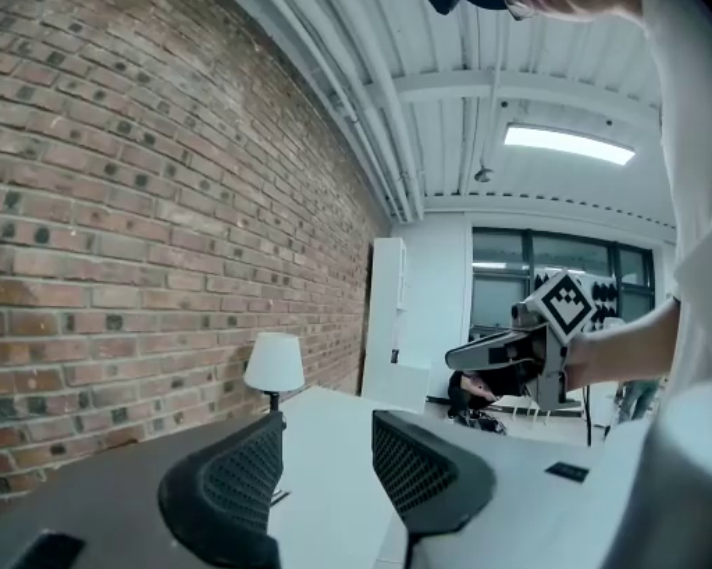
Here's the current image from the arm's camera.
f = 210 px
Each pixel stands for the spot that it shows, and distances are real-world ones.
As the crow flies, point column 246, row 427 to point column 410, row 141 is two hundred forty-seven centimetres.
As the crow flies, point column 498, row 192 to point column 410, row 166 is one hundred sixty-eight centimetres.
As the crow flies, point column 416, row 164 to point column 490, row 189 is one hundred fourteen centimetres.
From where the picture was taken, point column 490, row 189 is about two hundred fifty-six centimetres away.
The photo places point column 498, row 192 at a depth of two hundred fifty-eight centimetres.
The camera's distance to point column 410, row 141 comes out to one hundred ninety-three centimetres.
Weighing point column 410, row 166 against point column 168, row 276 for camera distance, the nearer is point column 168, row 276.
